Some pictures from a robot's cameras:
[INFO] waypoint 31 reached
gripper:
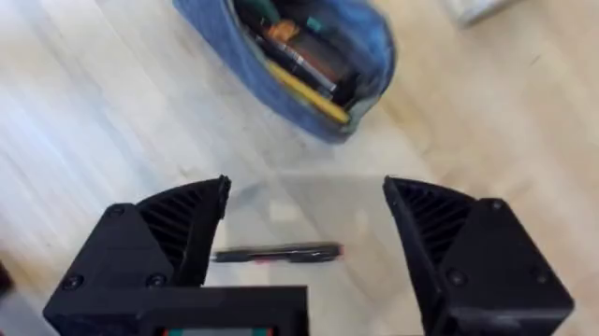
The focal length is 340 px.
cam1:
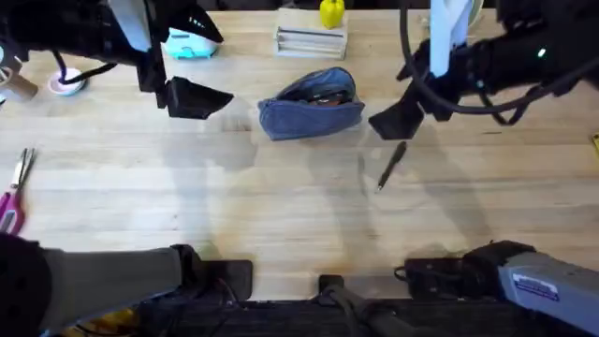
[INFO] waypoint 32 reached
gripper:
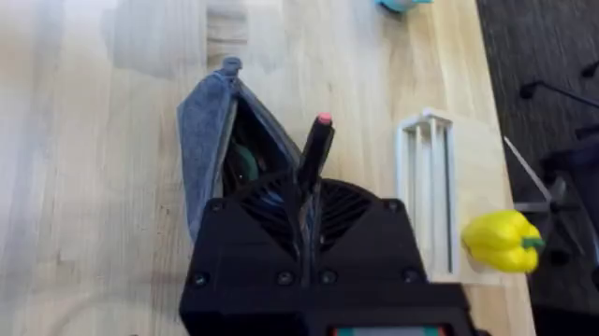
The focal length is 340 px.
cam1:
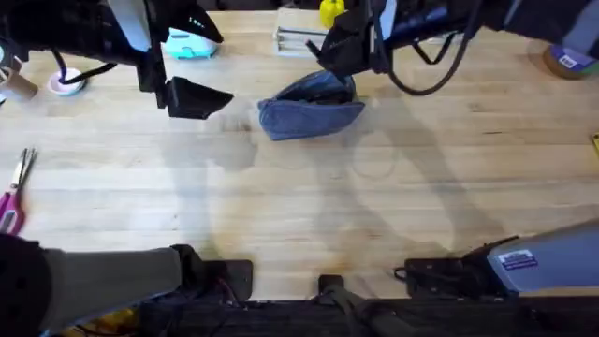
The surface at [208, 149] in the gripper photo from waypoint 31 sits 35.4 cm from the camera.
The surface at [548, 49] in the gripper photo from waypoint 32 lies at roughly 172.9 cm from the camera.
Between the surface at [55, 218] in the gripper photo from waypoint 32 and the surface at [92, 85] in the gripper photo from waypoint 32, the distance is 13.2 cm.
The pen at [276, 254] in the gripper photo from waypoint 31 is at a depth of 35.2 cm.
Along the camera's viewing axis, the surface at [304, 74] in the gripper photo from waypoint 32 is 41.7 cm out.
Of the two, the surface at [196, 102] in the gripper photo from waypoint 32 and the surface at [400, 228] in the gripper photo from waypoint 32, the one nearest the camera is the surface at [400, 228] in the gripper photo from waypoint 32.
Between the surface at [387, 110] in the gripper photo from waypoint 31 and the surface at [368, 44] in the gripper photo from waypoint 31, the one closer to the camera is the surface at [368, 44] in the gripper photo from waypoint 31.
